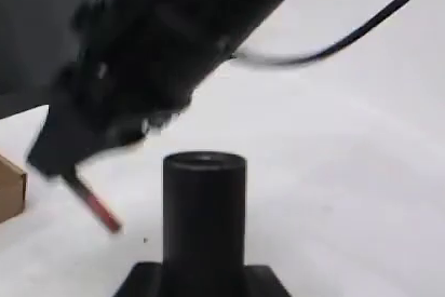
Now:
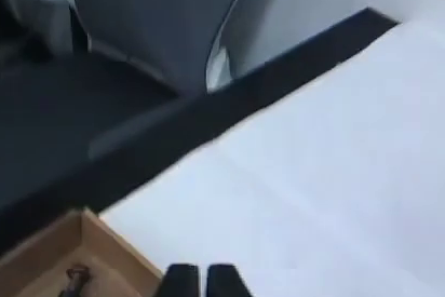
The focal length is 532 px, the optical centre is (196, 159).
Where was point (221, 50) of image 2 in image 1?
hidden
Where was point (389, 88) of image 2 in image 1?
[226, 86]
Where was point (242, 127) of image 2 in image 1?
hidden
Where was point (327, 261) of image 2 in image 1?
[151, 173]
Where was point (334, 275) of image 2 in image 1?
[154, 180]
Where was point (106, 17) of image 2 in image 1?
out of view
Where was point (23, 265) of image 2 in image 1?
out of view
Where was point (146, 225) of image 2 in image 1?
out of view
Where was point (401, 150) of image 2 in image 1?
[228, 119]
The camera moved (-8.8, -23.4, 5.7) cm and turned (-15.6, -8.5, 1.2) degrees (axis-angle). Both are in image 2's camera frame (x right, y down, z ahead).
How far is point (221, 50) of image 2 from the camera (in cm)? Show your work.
Same point in image 1: hidden, so can't triangulate
Depth by eye ≈ 91.6 cm
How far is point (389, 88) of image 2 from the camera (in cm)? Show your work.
Same point in image 1: (226, 86)
Lens distortion: small
Without the rotation = (226, 86) rotated by (15.6, 8.5, -1.2) degrees = (309, -76)
Disparity in y = -76 - 88 = -164 px
Pixels from centre = -76 - 159 = -235 px
Depth = (focal length * move down - pixels from centre * move ahead) / disparity = (532 * (-23.4) - (-235) * 5.7) / (-164) = (-12448.8 - (-1339.5)) / (-164) = -11109.3 / (-164) = 67.7 cm
